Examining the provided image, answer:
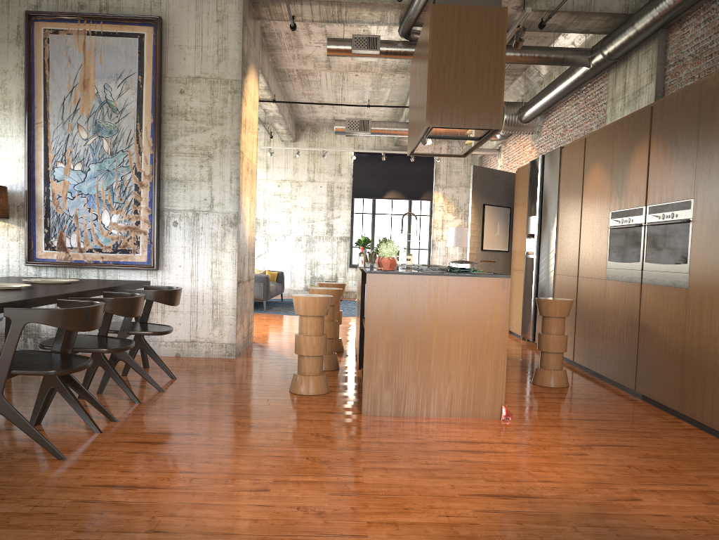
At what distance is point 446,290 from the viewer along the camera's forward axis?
5366 mm

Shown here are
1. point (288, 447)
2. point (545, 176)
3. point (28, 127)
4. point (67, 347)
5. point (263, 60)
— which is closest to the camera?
point (288, 447)

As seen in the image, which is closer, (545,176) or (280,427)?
(280,427)

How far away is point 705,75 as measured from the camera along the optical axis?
22.9ft

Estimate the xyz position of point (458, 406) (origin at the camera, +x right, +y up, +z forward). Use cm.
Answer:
(86, -102, 543)

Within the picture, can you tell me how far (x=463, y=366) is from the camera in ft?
17.7

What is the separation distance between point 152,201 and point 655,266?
582 centimetres

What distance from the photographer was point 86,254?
25.7 ft

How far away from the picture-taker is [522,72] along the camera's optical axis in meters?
12.9

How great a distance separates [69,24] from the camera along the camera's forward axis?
765 cm

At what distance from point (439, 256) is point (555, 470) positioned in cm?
1519

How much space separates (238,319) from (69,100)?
3420 millimetres

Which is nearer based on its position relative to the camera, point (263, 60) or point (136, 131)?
point (136, 131)

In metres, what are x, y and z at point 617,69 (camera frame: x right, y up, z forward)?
(3.75, 3.21, 9.05)

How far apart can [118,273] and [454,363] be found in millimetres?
4703

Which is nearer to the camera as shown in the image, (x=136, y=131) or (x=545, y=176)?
(x=136, y=131)

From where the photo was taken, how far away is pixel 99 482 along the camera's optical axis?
369cm

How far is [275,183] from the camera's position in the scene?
18933 mm

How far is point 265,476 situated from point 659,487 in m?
2.48

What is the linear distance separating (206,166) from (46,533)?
556 cm

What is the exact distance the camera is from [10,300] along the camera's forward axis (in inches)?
169

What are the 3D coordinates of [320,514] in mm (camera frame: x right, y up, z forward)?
(-210, -1206, 3351)

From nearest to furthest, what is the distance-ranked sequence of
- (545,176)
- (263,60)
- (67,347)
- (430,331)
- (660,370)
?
(67,347), (430,331), (660,370), (545,176), (263,60)
